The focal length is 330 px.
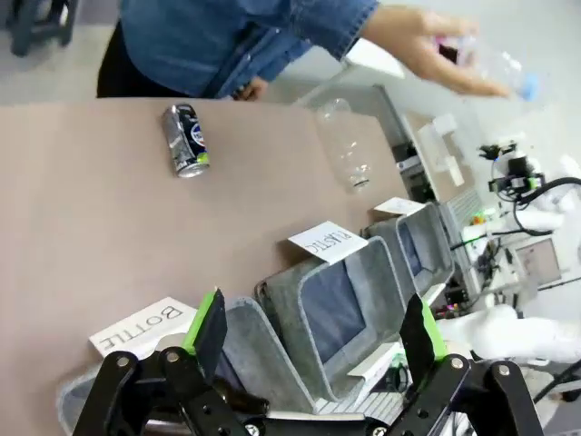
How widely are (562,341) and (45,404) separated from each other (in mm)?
1080

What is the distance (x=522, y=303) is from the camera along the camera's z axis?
1.950m

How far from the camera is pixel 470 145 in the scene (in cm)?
277.9

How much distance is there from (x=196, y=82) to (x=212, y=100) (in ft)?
0.172

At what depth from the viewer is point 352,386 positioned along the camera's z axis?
51.0cm

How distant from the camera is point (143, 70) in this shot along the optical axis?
54.5 centimetres

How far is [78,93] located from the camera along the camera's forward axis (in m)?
1.167

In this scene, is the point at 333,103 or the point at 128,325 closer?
the point at 128,325

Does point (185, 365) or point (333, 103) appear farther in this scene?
point (333, 103)

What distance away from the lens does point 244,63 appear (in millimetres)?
552

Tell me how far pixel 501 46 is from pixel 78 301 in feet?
11.229

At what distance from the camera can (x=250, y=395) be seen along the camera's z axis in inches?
16.87

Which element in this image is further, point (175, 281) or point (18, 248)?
point (175, 281)

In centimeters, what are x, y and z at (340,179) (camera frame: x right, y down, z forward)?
(12.4, -10.7, 79.8)

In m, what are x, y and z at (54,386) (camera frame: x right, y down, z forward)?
(-0.286, 0.198, 0.290)

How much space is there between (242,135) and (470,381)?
596 mm

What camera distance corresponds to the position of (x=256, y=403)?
1.373 ft
